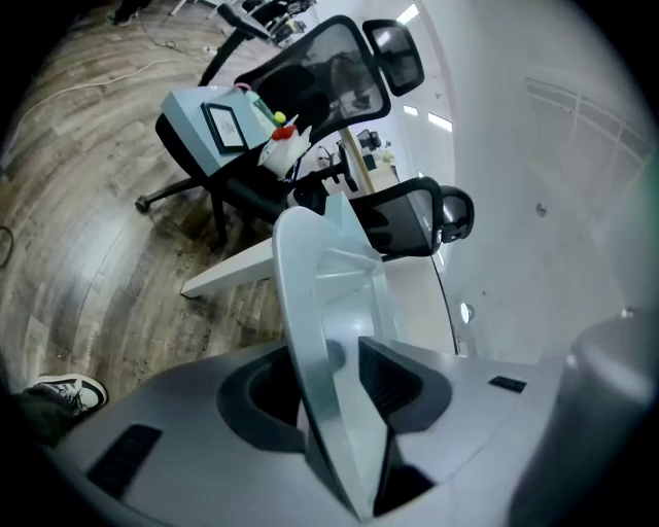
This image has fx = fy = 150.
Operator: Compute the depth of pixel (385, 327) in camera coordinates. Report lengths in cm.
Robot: 18.2 cm
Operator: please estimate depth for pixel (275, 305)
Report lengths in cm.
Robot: 101.1 cm
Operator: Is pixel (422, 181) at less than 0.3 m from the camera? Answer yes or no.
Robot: no
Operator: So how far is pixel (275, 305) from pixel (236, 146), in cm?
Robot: 92.2 cm
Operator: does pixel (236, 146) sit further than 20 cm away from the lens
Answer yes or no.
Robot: yes
